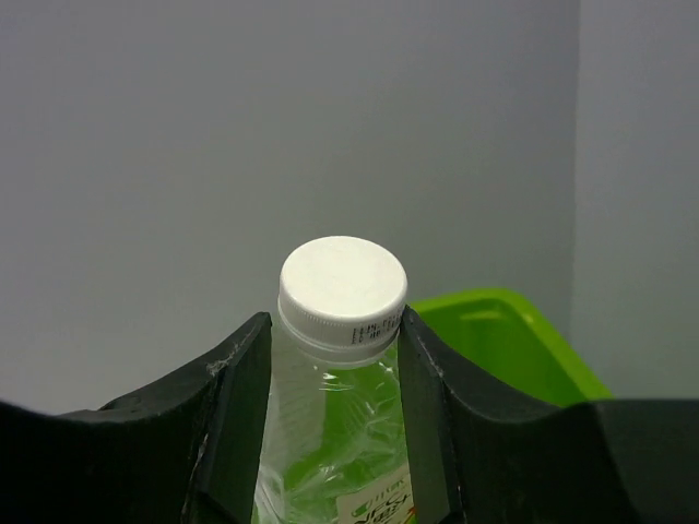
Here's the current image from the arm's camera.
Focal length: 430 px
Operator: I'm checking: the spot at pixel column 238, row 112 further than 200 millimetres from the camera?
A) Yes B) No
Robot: A) Yes
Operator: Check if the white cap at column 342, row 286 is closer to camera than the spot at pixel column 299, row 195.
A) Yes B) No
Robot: A) Yes
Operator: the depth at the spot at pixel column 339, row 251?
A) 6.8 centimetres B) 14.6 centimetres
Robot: B) 14.6 centimetres
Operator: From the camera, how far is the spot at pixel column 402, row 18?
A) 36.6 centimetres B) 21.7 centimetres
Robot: A) 36.6 centimetres
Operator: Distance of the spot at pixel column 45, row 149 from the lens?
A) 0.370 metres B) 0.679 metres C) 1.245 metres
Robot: A) 0.370 metres
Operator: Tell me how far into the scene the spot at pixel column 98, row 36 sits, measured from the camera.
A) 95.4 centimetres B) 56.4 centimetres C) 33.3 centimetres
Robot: C) 33.3 centimetres
